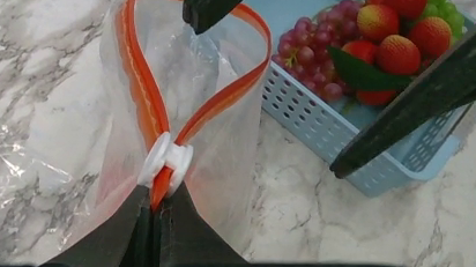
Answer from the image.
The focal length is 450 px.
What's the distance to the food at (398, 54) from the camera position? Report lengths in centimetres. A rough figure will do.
41 cm
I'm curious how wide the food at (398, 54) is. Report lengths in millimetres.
37 mm
